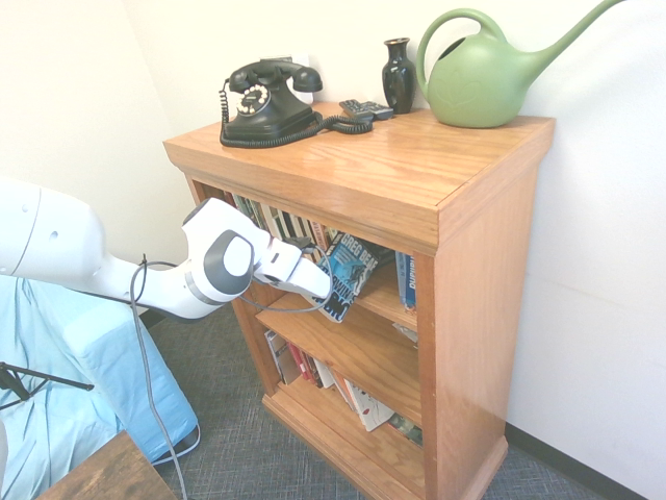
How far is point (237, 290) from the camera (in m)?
0.63
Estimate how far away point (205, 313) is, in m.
0.67
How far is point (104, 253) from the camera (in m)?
0.53
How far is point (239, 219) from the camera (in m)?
0.69
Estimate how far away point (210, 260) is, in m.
0.61
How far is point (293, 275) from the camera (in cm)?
70.0
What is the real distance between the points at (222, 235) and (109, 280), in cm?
16.9
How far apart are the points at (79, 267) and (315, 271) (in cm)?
34.9
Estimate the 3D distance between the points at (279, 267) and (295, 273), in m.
0.03
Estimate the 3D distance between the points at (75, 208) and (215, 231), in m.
0.21
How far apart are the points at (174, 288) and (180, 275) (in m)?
0.03
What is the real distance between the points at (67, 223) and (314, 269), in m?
0.37
